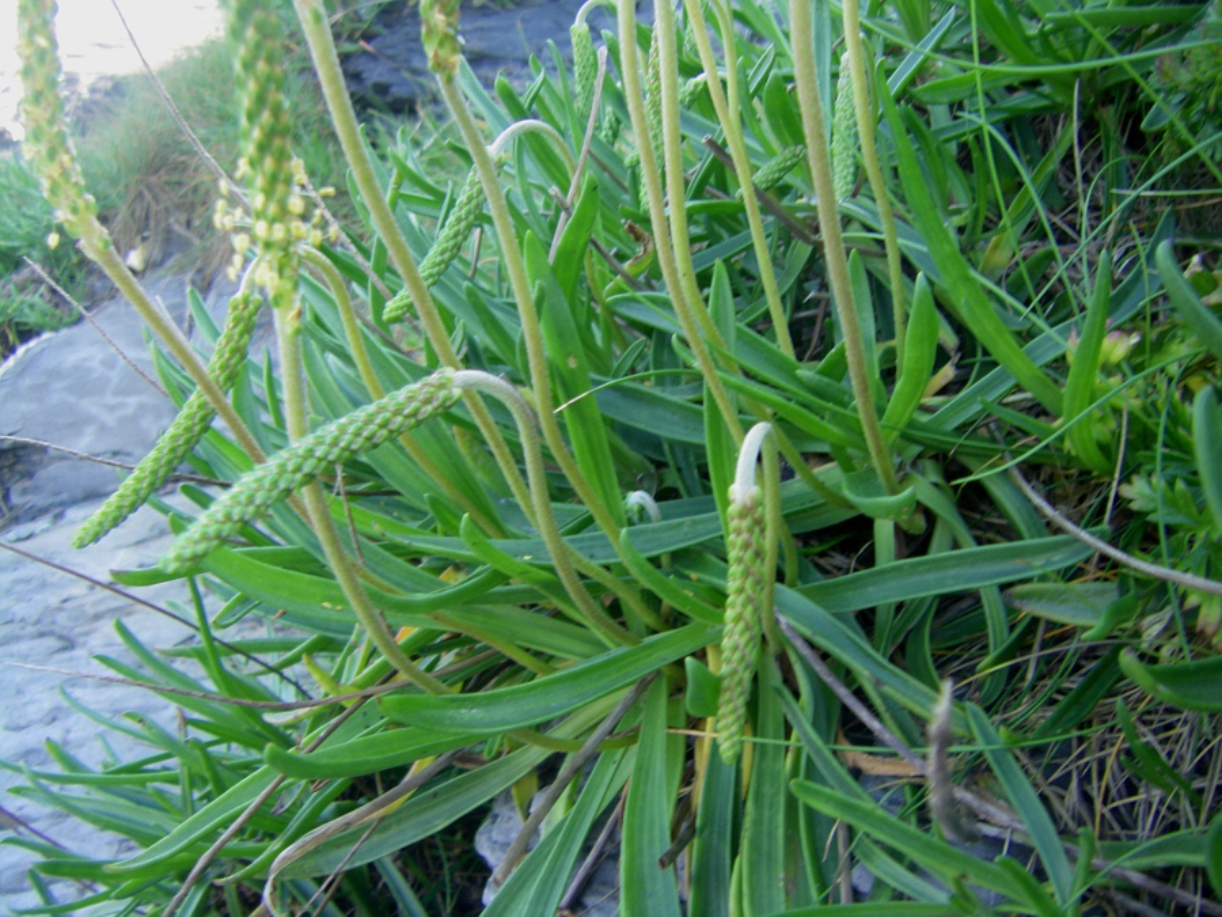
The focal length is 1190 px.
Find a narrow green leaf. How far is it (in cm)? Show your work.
Location: (545, 689)
Endpoints: (395, 722), (713, 635)
Size in pixels = sqrt((713 - 395)**2 + (722 - 635)**2) = 330 px
Real size ~ 6.4 cm
Distance from the camera = focal length * real size / size in pixels = 1190 * 6.4 / 330 = 23.1 cm
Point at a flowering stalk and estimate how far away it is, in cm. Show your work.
Location: (744, 595)
Endpoints: (731, 761), (758, 424)
Size in pixels = sqrt((758 - 731)**2 + (761 - 424)**2) = 338 px
Real size ~ 5.4 cm
Distance from the camera = focal length * real size / size in pixels = 1190 * 5.4 / 338 = 19.0 cm
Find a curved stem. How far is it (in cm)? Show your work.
Location: (523, 310)
Endpoints: (450, 78), (613, 538)
Size in pixels = sqrt((613 - 450)**2 + (538 - 78)**2) = 488 px
Real size ~ 7.9 cm
Distance from the camera = focal length * real size / size in pixels = 1190 * 7.9 / 488 = 19.3 cm
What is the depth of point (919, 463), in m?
0.257
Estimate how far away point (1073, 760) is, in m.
0.219
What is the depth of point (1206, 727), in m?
0.205
